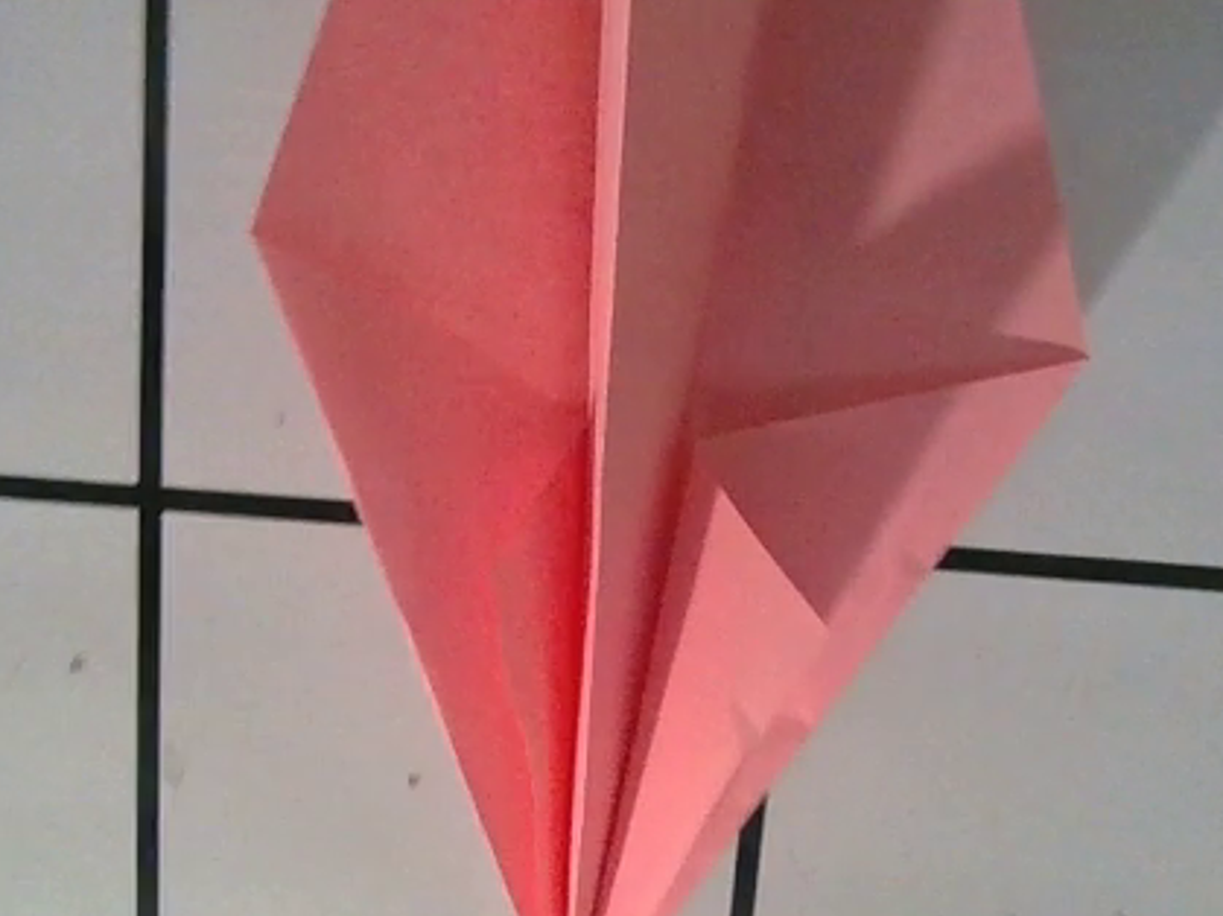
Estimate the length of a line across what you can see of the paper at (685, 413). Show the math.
True span ≈ 10.5 cm
Edges: (352, 480), (1082, 334)
Span in the image = √((1082 - 352)² + (480 - 334)²) = 744 px
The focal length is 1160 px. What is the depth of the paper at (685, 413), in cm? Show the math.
Distance = focal length · true span / span in the image = 1160 · 10.5 / 744 = 16.4 cm
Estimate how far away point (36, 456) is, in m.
0.181
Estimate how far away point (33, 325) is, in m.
0.177
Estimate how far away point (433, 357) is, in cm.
15.4
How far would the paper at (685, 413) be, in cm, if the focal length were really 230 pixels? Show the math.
Distance = focal length · true span / span in the image = 230 · 10.5 / 744 = 3.2 cm
